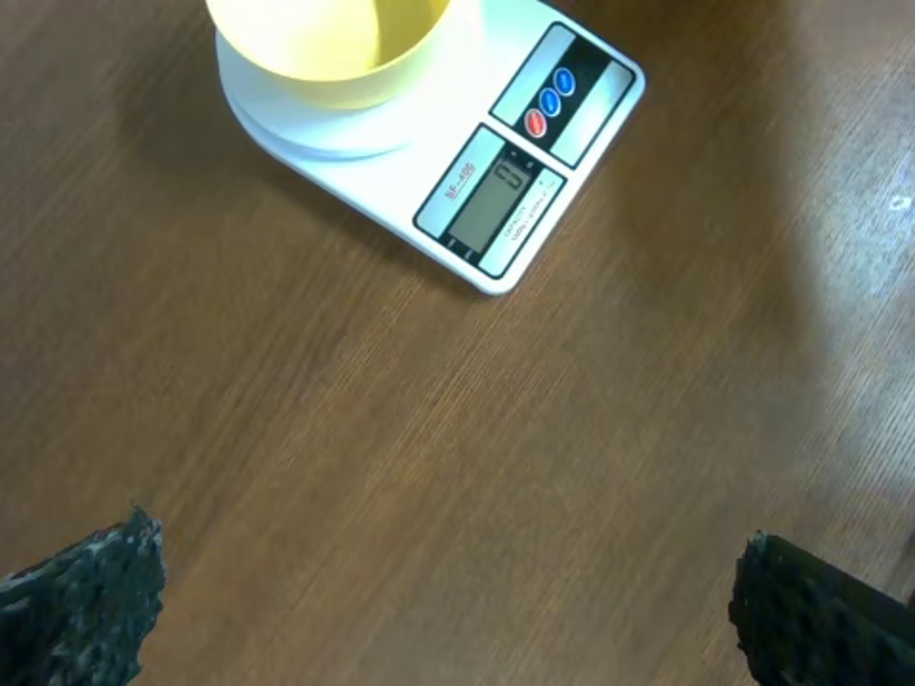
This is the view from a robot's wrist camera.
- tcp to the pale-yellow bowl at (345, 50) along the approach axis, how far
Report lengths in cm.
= 28.2
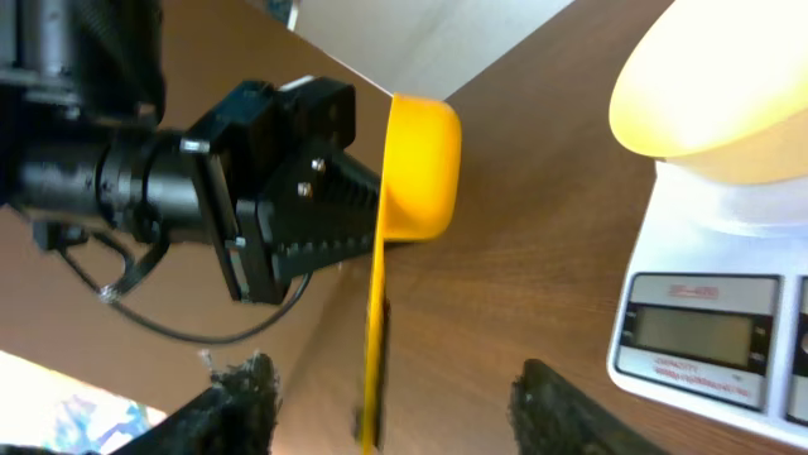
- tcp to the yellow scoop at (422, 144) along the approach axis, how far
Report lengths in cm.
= 8.4
